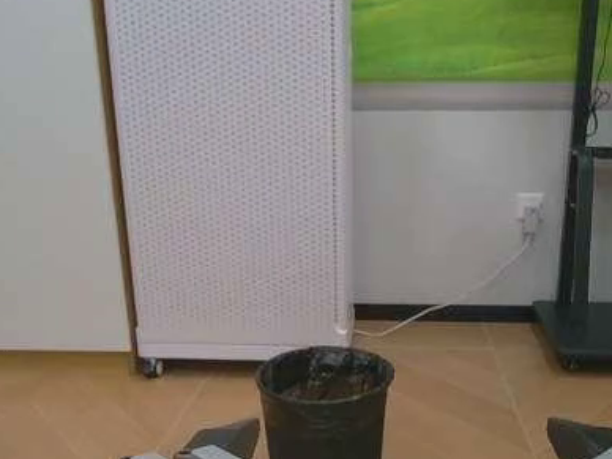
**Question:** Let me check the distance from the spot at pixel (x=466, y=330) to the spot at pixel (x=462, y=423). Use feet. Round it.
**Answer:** 2 feet

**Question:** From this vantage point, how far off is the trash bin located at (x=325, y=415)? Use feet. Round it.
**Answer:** 3 feet

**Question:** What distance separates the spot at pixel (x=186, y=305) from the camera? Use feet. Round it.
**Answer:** 5 feet

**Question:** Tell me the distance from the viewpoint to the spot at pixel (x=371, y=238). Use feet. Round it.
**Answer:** 7 feet

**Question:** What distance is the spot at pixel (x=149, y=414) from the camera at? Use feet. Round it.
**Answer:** 5 feet

